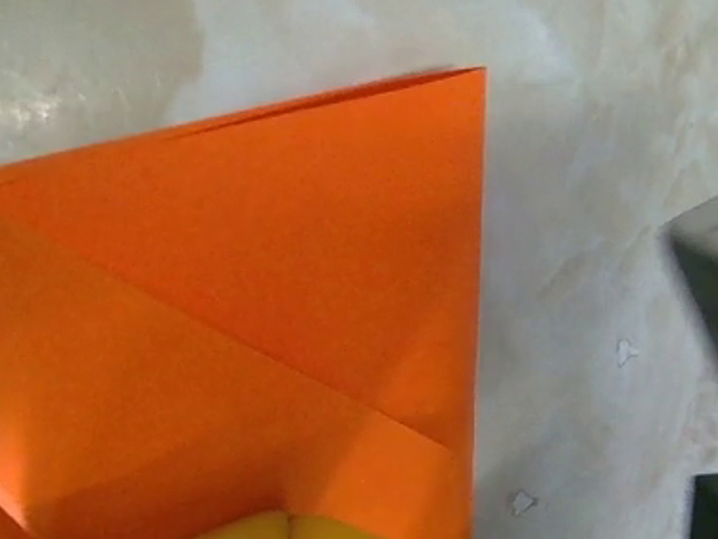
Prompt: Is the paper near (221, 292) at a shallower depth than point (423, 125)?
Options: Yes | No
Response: Yes

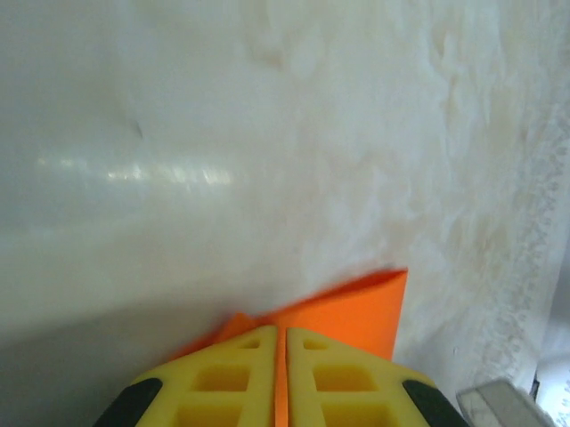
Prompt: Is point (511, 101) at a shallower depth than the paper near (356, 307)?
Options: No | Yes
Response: No

